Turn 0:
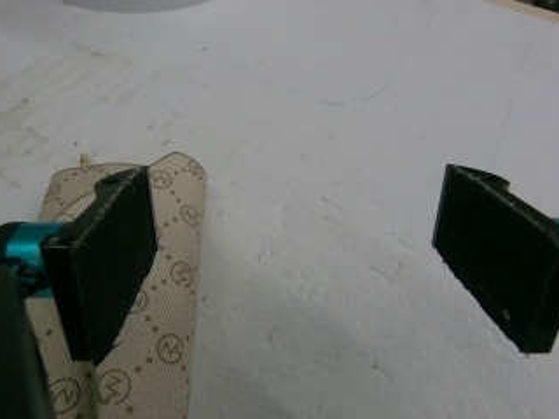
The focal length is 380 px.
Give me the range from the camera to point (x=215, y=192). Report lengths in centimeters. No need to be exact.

about 17 cm

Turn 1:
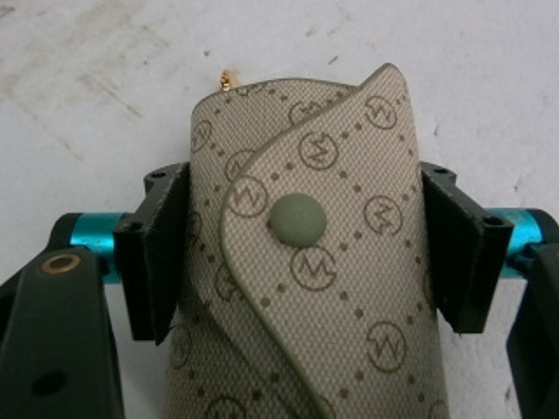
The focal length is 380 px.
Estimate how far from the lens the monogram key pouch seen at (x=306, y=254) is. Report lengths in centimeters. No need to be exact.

about 7 cm

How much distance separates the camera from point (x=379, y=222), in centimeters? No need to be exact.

about 8 cm

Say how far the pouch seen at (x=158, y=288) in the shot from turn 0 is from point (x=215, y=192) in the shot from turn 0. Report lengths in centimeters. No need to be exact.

about 7 cm

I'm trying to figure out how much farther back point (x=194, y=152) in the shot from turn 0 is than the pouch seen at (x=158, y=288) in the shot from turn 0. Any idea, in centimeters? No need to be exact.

about 7 cm

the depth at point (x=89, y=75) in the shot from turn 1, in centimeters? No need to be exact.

about 13 cm

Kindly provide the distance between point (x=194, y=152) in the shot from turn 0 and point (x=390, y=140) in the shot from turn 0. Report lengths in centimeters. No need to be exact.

about 10 cm

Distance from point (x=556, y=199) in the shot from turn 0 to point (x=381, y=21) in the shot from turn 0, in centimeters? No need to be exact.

about 17 cm

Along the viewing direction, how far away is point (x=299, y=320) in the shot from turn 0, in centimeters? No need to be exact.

about 14 cm

